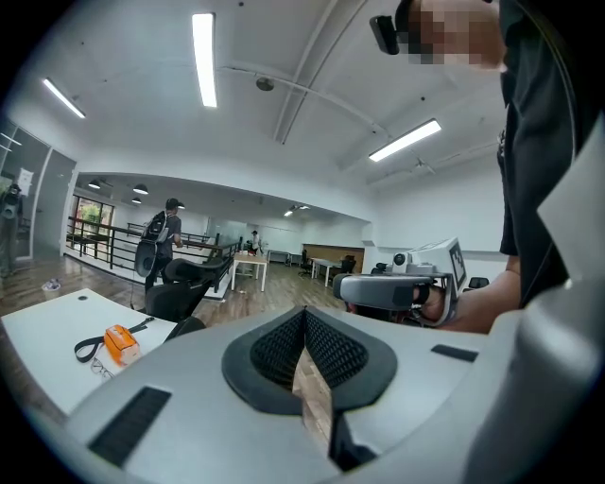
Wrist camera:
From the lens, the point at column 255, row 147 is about 2.7 m away.
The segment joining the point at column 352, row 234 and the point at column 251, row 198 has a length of 4.2 m.
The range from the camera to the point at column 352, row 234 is 4.6 m.
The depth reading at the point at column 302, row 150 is 3.1 m.
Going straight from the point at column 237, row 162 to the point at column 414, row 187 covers 3.9 m.
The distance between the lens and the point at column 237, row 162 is 2.6 m.
